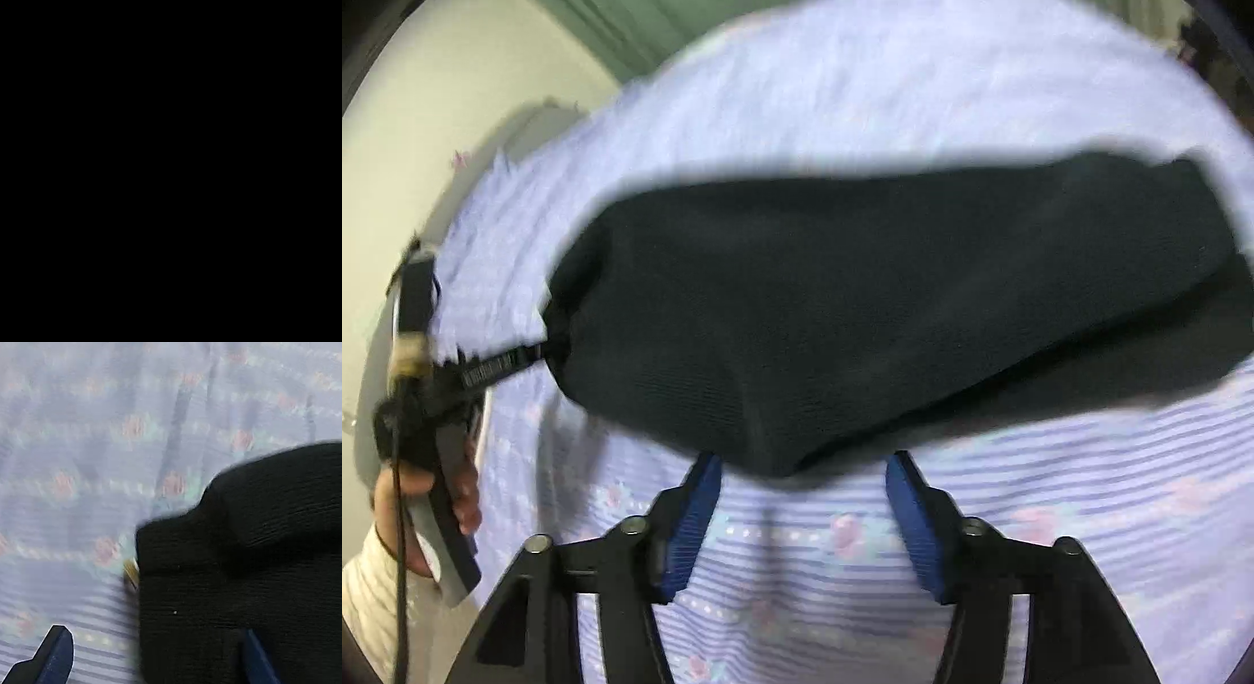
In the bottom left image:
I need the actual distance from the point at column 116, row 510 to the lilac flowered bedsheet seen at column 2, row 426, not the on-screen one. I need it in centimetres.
15.0 cm
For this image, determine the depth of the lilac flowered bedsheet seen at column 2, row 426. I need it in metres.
0.264 m
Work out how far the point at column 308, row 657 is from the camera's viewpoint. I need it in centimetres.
11.6 cm
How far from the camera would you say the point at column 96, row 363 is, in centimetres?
29.9 cm
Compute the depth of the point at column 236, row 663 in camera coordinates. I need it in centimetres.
10.8 cm
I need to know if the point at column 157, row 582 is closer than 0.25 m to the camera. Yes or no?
Yes
